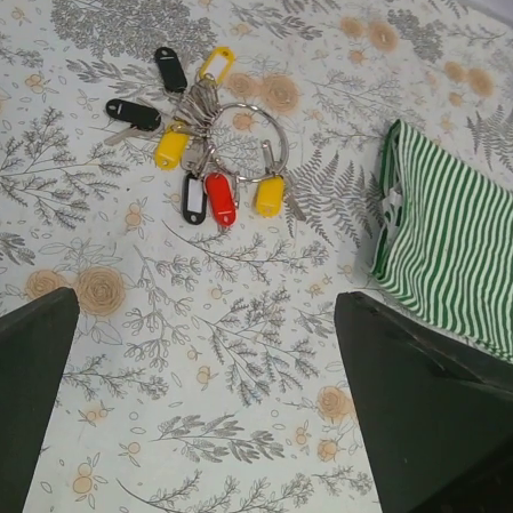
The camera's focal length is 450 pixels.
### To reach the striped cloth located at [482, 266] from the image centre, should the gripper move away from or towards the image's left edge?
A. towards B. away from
B

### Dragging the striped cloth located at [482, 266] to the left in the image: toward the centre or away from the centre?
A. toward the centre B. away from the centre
A

